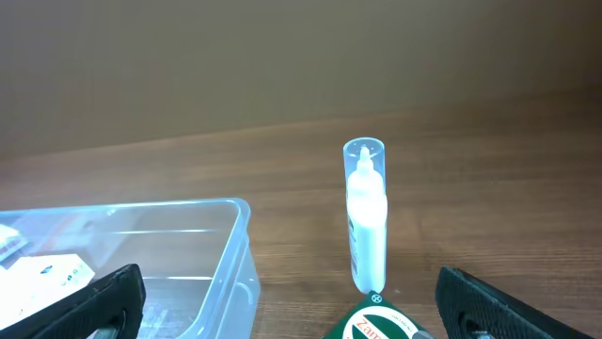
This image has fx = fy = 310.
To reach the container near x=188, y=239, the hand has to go left.
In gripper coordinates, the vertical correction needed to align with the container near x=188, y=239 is 11.6 cm down.
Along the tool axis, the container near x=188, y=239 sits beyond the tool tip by 17.0 cm.
